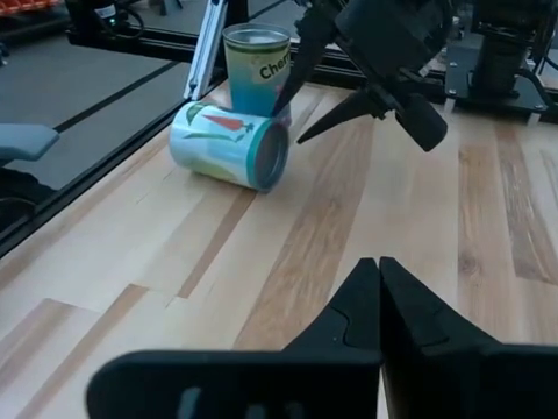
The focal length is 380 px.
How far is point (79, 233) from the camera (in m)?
0.292
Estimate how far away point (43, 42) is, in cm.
245.1
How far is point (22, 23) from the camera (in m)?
2.435
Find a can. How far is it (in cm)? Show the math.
Location: (228, 144)
Endpoints: (171, 128), (285, 160)
Size in the image = √((285 - 171)² + (160 - 128)²) = 118 px
True size ≈ 10.2 cm
Depth = focal length · true size / size in the image = 380 · 10.2 / 118 = 32.8 cm
